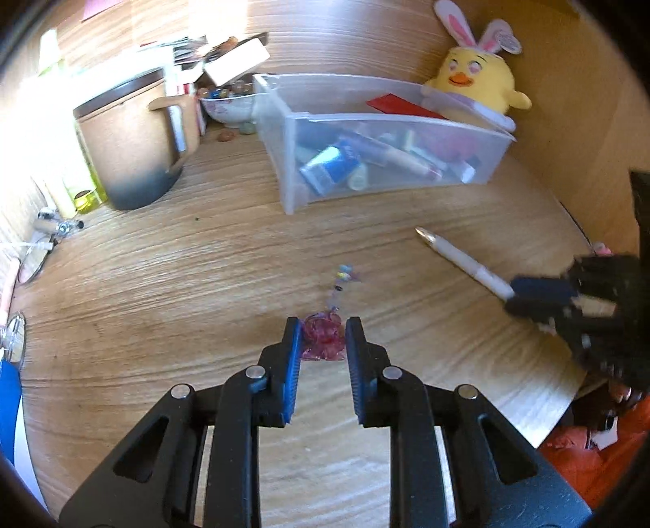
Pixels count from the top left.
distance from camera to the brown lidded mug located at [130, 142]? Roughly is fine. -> The camera is separated from the brown lidded mug located at [130, 142] by 0.13 metres.
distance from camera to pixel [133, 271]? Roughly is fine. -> The camera is separated from pixel [133, 271] by 0.14 metres.
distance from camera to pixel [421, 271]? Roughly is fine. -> The camera is separated from pixel [421, 271] by 0.16 metres.
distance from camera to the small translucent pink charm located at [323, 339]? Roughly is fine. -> The camera is separated from the small translucent pink charm located at [323, 339] by 0.12 metres.
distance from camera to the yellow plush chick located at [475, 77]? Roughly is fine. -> The camera is separated from the yellow plush chick located at [475, 77] by 0.26 metres.
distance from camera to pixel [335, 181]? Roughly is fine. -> The camera is separated from pixel [335, 181] by 0.18 metres.
